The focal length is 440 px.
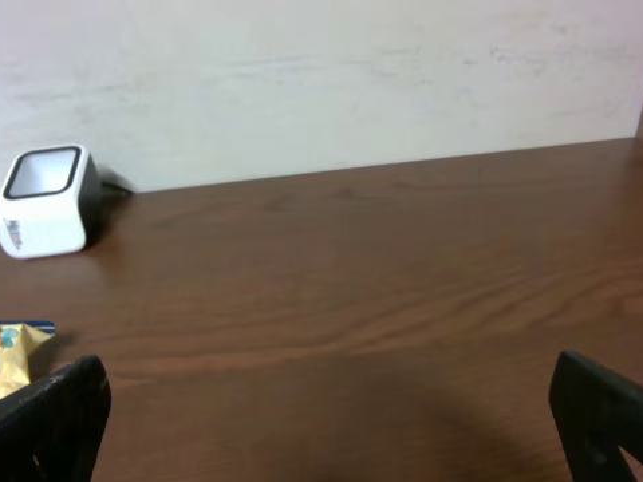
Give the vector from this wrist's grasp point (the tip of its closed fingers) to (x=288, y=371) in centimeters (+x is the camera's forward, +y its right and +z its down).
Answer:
(21.4, -2.4, 5.8)

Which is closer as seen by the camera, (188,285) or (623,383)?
(623,383)

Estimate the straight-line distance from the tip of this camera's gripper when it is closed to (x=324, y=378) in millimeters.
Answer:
215

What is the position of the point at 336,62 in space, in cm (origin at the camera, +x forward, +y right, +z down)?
(52.8, 1.9, -21.8)

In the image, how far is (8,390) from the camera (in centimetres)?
28.6

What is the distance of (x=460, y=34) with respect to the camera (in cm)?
52.5

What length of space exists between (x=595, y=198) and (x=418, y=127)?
0.23 m

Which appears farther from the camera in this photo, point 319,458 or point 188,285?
point 188,285

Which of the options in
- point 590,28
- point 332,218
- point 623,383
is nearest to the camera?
point 623,383

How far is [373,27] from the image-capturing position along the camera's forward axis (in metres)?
0.51

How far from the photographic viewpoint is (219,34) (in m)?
0.50

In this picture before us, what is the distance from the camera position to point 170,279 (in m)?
0.42

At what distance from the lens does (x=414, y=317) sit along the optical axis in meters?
0.34

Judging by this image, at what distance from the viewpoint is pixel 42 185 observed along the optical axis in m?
0.47

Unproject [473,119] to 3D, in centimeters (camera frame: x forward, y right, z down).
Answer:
(58.1, 20.5, -16.3)

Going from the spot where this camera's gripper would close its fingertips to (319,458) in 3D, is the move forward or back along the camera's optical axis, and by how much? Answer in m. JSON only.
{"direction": "forward", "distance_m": 0.157}

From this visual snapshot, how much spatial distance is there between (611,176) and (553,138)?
4.14 inches

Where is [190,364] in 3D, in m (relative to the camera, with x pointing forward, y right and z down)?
(0.322, -0.097, 0.092)

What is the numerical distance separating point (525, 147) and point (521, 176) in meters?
0.09

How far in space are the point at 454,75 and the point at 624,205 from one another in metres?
0.25

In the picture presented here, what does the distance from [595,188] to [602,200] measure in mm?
32

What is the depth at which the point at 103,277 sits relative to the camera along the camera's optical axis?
0.43 meters

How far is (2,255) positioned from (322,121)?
0.40m

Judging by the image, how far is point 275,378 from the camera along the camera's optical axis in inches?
12.00

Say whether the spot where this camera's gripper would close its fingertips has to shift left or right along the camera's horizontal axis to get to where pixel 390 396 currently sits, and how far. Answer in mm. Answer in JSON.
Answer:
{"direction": "right", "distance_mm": 45}

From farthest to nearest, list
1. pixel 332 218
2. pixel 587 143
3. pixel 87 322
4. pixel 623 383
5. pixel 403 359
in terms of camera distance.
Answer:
pixel 587 143, pixel 332 218, pixel 87 322, pixel 403 359, pixel 623 383
